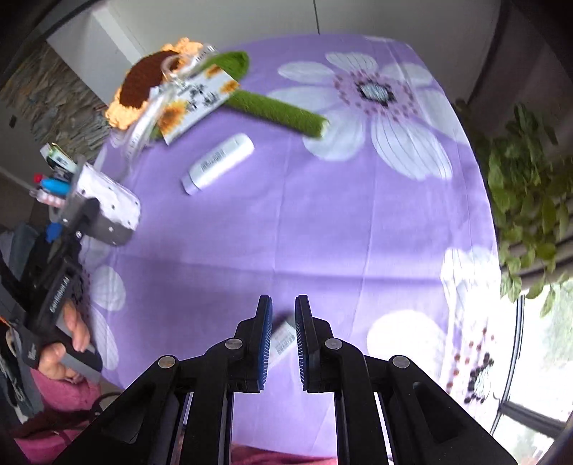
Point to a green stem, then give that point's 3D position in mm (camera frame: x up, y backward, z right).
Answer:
(275, 108), at (135, -190, -9)

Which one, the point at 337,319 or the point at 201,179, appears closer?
the point at 337,319

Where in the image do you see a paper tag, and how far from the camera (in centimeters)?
(195, 100), 20.9 centimeters

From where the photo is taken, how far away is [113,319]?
18.5 cm

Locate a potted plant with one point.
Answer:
(526,171)

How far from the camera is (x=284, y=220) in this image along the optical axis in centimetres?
17.7

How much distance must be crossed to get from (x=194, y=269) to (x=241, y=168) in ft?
0.34

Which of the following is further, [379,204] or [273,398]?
[379,204]

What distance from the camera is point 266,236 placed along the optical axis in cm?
17.6

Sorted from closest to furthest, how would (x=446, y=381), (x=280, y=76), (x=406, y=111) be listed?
1. (x=446, y=381)
2. (x=406, y=111)
3. (x=280, y=76)

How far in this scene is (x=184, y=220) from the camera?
19.6 cm

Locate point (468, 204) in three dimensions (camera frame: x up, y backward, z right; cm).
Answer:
(3.7, -15.0, 17.0)

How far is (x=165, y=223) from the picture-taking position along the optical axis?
20.0cm

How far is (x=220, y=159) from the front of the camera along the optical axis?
0.612 feet

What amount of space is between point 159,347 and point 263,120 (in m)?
0.26

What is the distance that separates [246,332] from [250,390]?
27mm

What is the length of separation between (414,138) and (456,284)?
0.476 ft

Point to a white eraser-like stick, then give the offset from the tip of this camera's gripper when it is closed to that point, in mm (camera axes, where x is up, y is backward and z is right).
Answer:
(218,163), offset (111, -57, -62)

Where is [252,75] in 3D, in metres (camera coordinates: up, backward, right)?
(0.241, -0.245, -0.046)

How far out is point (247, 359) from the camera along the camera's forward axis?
70 millimetres

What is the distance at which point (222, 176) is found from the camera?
7.93 inches
